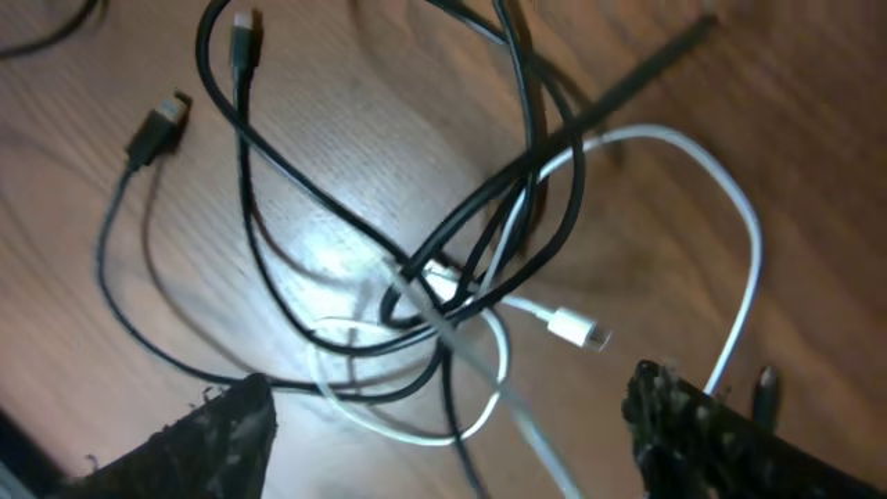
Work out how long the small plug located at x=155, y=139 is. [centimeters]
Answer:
It comes to about 5.0 cm.
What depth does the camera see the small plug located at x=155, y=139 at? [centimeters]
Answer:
Looks like 23.8 cm.
